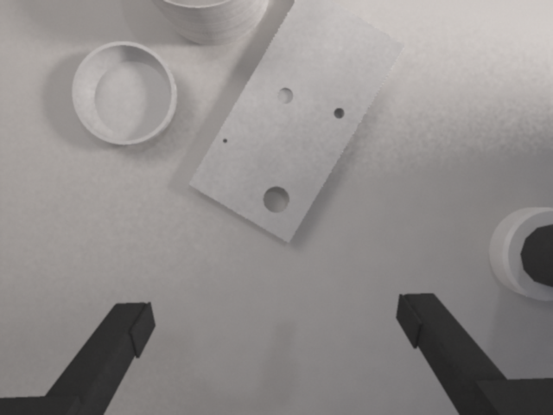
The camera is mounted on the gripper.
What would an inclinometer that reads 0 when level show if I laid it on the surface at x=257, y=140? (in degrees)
0 deg

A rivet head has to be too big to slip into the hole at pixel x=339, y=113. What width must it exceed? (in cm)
1 cm

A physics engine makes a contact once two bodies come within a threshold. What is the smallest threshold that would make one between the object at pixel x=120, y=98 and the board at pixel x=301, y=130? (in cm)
4 cm

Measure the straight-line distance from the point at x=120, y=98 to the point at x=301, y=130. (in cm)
18 cm

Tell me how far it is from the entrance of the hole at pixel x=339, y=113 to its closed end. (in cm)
1 cm

